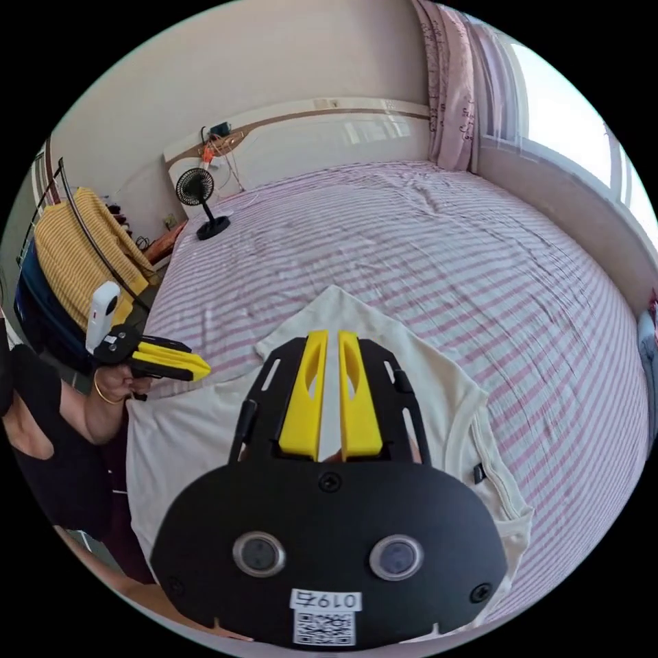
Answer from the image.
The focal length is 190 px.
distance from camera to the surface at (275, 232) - 59 cm
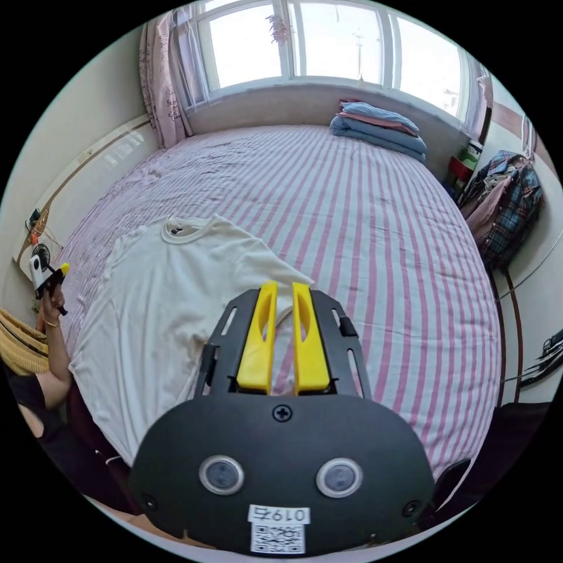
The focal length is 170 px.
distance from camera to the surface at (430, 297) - 25 cm
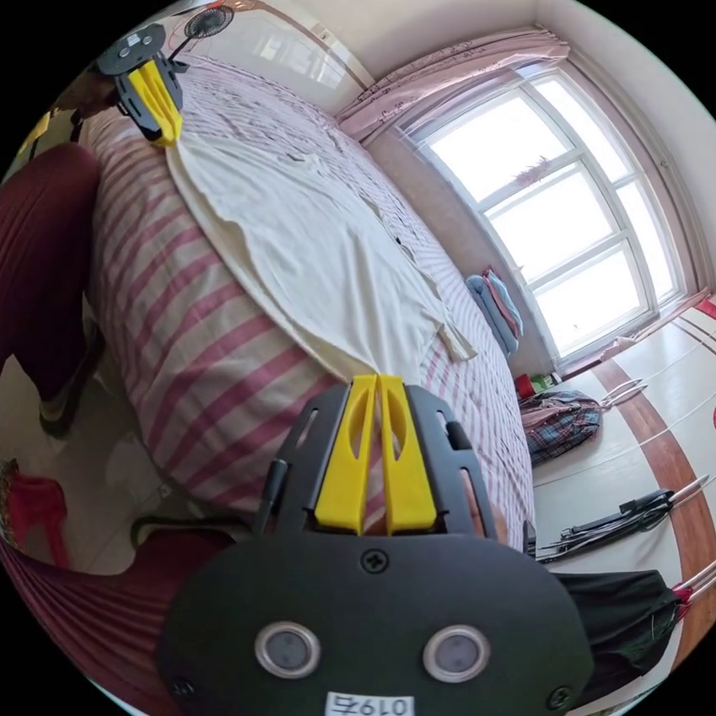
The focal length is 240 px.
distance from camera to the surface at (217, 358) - 17 cm
